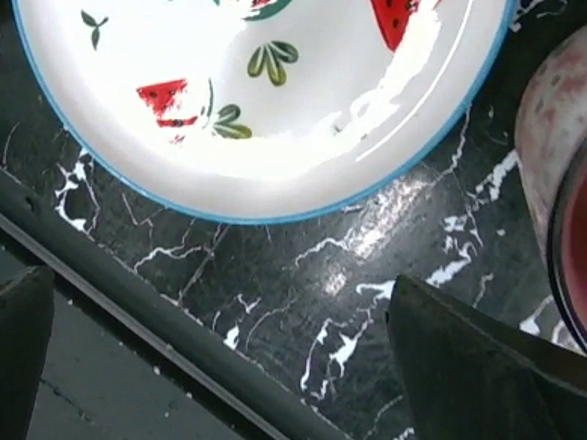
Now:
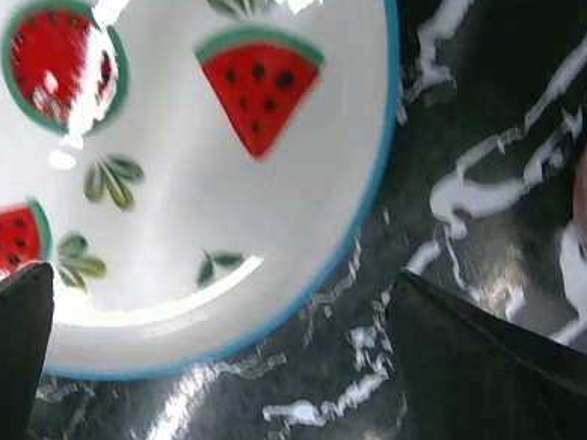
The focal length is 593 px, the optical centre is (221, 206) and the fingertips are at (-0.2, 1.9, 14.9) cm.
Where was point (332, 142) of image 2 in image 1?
[456, 36]
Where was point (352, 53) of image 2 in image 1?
out of view
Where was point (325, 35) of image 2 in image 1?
out of view
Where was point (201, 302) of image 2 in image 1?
[323, 168]
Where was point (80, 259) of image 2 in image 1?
[231, 125]
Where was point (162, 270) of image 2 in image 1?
[296, 139]
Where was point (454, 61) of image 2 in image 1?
out of view
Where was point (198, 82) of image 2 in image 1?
out of view
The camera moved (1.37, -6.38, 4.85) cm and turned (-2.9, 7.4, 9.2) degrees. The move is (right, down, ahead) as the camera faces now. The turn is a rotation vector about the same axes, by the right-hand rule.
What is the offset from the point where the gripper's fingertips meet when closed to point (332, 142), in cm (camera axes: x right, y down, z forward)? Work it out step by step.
Match in image 1: (456, 36)
Lens distortion: small
With the camera's turn undone = (456, 36) rotated by (2.9, -7.4, -9.2) degrees = (343, -18)
Parallax in y = -18 - 142 = -160 px
Pixels from centre = -18 - 206 = -224 px
Depth = (focal length × move down - pixels from centre × move ahead) / parallax = (593 × (-6.38) - (-224) × 4.85) / (-160) = (-3783.34 - (-1086.4)) / (-160) = -2696.94 / (-160) = 16.9 cm
Right of the camera = (x - centre x) × depth / focal length = (332 - 221) × 16.9 / 593 = 3.2 cm
Down from the camera = (y - centre y) × depth / focal length = (142 - 206) × 16.9 / 593 = -1.8 cm
From the fingertips = (right, down, depth) - fingertips = (3.2, -1.8, 16.9) - (-0.2, 1.9, 14.9) = (3.4, -3.7, 2.0) cm
Between the fingers? no
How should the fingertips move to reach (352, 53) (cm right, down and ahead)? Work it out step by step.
Match in image 1: out of view, so can't triangulate
Estimated depth ≈ 15.4 cm
Right of the camera = (x - centre x) × depth / focal length = (352 - 221) × 15.4 / 593 = 3.4 cm
Down from the camera = (y - centre y) × depth / focal length = (53 - 206) × 15.4 / 593 = -4.0 cm
From the fingertips = (right, down, depth) - fingertips = (3.4, -4.0, 15.4) - (-0.2, 1.9, 14.9) = (3.6, -5.9, 0.5) cm
Between the fingers? no
